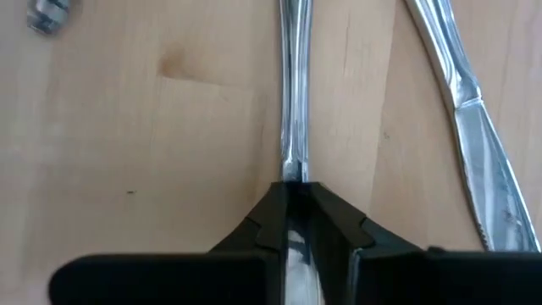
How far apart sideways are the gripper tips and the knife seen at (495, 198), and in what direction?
Probably 7.8 cm right.
